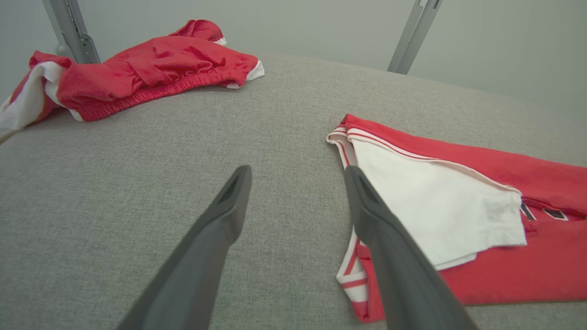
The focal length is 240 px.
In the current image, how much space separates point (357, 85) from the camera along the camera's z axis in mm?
364

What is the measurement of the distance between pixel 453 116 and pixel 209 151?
1.124 feet

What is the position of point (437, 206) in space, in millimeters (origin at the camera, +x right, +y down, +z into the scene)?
(114, 33, 184)

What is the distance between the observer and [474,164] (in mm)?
238

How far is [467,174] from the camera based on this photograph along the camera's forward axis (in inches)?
8.34

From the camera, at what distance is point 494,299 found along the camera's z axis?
0.167 metres

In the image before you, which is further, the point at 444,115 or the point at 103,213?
the point at 444,115

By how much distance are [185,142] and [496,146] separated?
37.4cm

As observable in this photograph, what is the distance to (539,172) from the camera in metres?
0.257

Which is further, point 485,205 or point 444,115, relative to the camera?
point 444,115

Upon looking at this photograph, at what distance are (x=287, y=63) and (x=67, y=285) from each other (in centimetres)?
38.4

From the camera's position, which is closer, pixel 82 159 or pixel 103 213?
pixel 103 213

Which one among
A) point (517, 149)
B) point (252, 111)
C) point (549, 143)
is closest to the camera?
point (252, 111)

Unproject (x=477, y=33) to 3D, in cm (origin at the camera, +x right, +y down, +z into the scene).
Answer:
(56.2, -40.3, 68.6)

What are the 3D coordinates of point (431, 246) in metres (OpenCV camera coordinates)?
(0.097, 0.058, 0.165)

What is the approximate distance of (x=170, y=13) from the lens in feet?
2.164

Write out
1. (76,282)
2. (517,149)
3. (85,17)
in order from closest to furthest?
(76,282) < (517,149) < (85,17)

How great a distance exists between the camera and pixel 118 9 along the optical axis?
652 millimetres

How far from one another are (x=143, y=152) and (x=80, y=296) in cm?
11.6

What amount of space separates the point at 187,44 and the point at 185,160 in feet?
0.642

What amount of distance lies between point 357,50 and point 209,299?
0.806m

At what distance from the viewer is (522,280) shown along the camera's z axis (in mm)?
177

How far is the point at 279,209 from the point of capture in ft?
0.623
